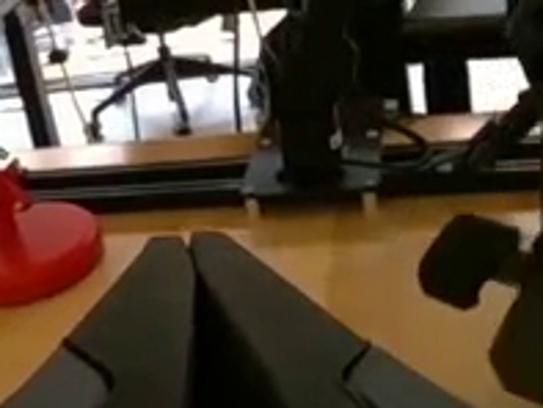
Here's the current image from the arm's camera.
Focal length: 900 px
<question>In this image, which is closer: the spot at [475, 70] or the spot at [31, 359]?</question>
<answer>spot at [31, 359]</answer>
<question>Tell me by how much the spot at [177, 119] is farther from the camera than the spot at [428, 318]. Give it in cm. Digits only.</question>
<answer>229.2</answer>
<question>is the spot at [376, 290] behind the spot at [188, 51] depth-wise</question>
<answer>no</answer>
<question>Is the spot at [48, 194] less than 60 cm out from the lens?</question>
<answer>no</answer>
